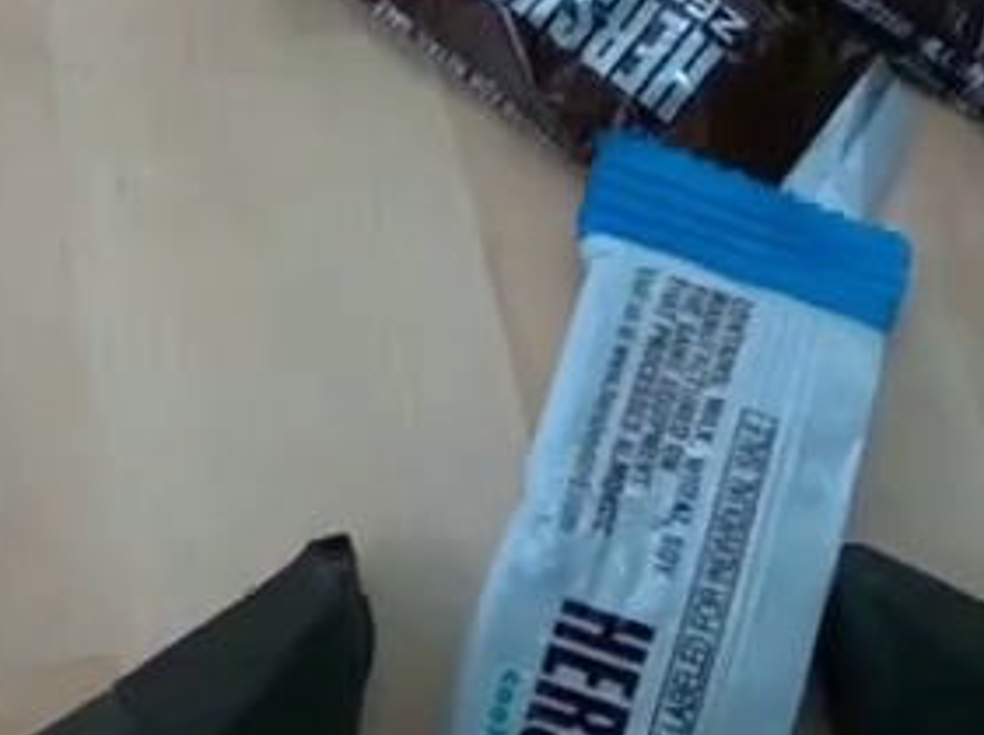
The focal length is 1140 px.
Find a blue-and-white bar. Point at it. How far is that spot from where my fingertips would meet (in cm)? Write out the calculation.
Where the fingertips would meet: pixel (595, 593), depth ≈ 11.0 cm
Blue-and-white bar: pixel (663, 596), depth ≈ 10.1 cm
Ahead = object depth − fingertip depth = 10.1 − 11.0 = -0.9 cm
Right of the fingertips ≈ 0.5 cm
Down from the fingertips ≈ -0.1 cm
Straight-line distance = √(ahead² + right² + down²) = √((-0.9)² + 0.5² + (-0.1)²) = 1.0 cm
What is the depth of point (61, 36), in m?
0.13
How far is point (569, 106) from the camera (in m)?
0.12
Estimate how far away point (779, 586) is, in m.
0.10
